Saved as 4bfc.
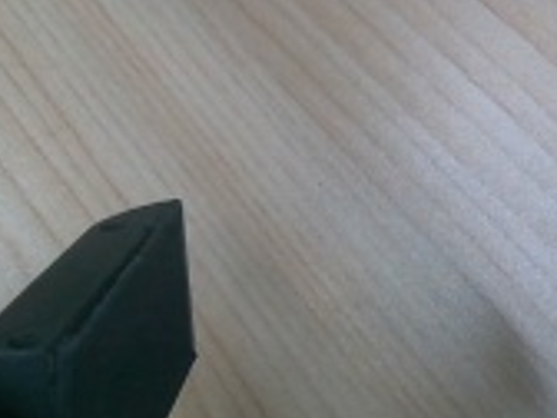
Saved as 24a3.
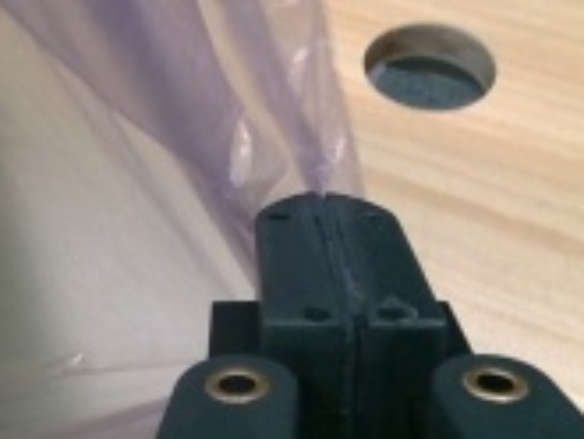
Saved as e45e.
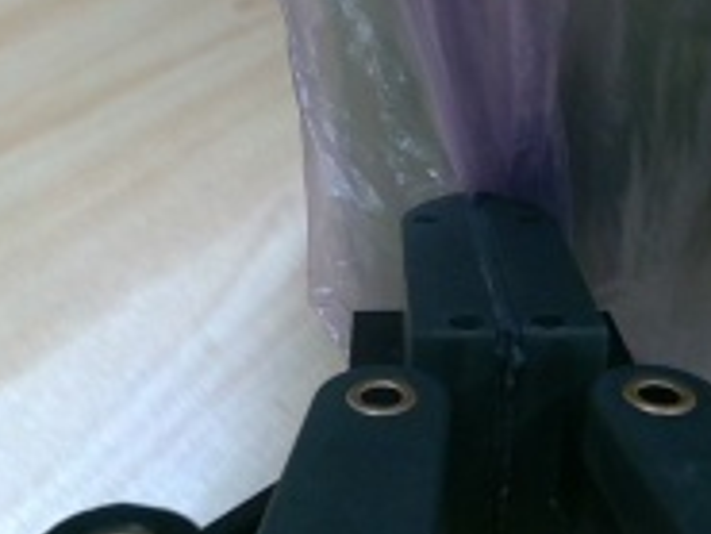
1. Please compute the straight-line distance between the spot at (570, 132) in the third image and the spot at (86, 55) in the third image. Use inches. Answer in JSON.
{"answer_in": 5.8}
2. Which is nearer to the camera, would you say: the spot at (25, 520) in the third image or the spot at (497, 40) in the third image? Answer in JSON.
{"answer": "spot at (497, 40) in the third image"}
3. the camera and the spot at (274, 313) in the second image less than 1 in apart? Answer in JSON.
{"answer": false}
